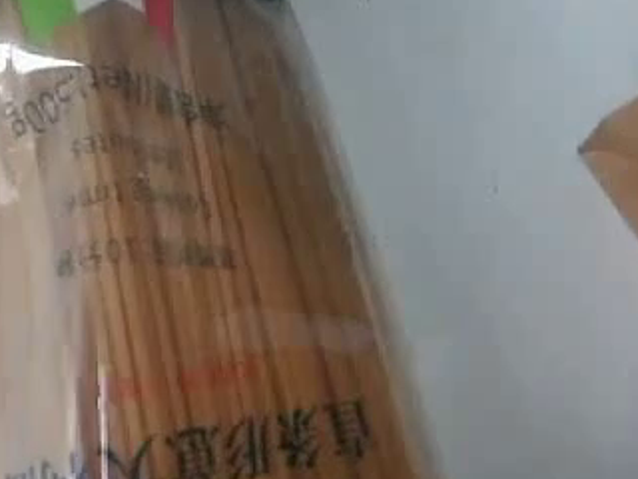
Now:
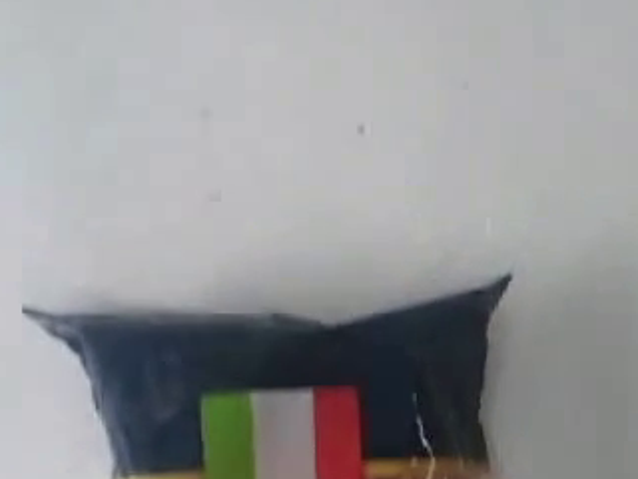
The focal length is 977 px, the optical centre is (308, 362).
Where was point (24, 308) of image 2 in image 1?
out of view
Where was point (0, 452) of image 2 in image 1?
out of view
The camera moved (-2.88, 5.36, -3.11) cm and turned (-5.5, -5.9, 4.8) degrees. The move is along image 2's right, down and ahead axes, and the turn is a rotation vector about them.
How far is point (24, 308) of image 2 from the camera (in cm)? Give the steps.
In image 1: out of view, so can't triangulate
Depth ~ 21.8 cm
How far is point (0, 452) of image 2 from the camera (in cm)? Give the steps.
In image 1: out of view, so can't triangulate
Depth ~ 21.4 cm
